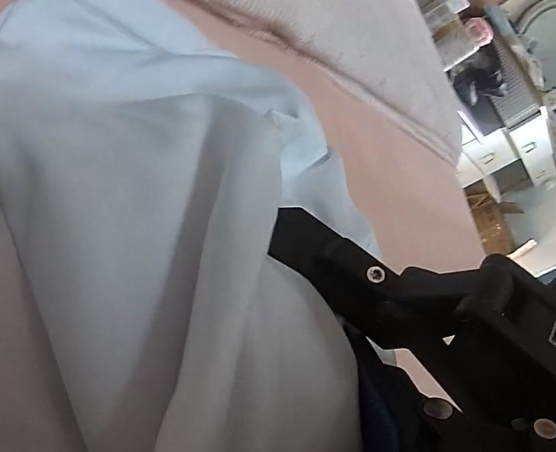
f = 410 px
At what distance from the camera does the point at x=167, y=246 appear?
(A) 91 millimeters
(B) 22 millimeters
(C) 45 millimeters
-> A
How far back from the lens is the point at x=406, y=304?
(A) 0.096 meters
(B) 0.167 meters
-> A
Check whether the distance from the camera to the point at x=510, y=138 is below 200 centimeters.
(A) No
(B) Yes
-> B
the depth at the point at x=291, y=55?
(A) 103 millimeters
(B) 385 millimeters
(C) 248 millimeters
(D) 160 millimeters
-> B
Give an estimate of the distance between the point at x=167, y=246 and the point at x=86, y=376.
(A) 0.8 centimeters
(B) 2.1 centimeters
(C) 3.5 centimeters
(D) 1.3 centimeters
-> C
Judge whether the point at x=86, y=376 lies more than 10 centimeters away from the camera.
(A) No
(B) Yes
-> A
